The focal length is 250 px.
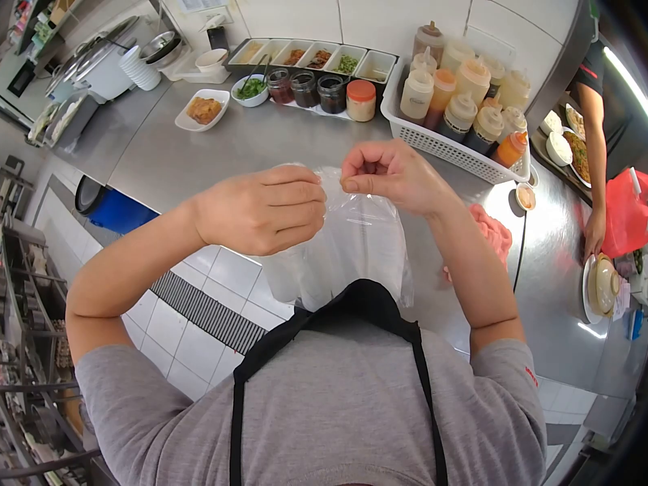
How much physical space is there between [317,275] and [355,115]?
14.74 inches

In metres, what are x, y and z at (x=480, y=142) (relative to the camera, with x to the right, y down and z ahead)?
(0.321, -0.196, 0.400)

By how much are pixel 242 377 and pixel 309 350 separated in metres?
0.070

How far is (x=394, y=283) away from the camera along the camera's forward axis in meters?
0.366

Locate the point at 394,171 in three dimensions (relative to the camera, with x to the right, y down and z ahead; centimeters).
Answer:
(6.7, -6.6, 22.1)

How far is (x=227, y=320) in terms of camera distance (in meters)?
1.269

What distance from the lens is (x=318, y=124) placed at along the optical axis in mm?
616

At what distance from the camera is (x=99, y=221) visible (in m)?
0.942

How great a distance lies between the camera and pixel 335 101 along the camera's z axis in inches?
20.11

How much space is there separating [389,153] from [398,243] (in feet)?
0.426

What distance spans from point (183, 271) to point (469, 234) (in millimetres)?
1531

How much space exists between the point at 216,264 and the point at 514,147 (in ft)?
4.883

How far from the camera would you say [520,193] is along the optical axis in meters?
0.434

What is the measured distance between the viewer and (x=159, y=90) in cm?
69.1

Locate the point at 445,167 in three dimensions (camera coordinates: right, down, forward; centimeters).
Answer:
(27.4, -16.5, 49.3)

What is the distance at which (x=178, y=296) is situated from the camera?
1321 mm

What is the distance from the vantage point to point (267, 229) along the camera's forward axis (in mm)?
181
